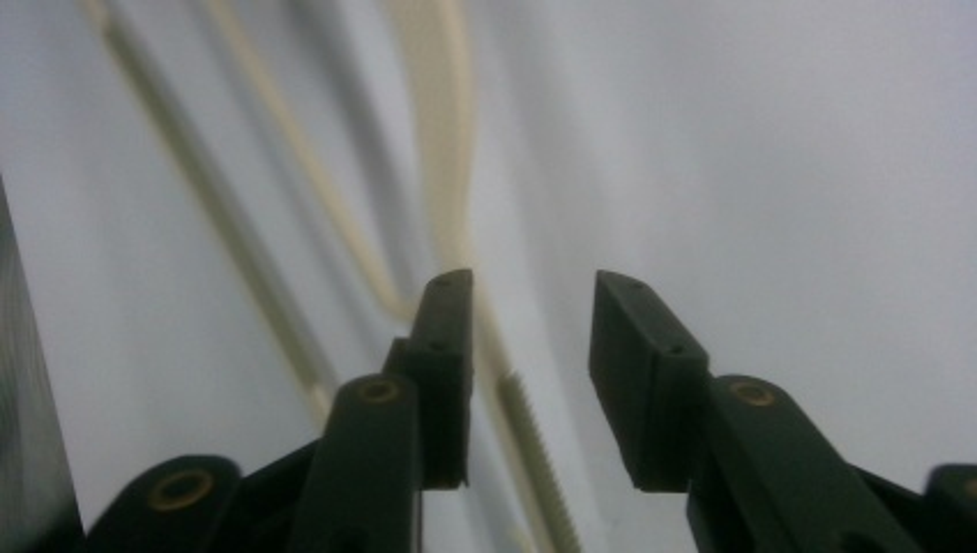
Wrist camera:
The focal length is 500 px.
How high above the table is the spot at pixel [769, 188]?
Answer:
0.0 cm
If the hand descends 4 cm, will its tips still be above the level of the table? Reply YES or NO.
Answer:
YES
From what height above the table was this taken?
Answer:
17.3 cm
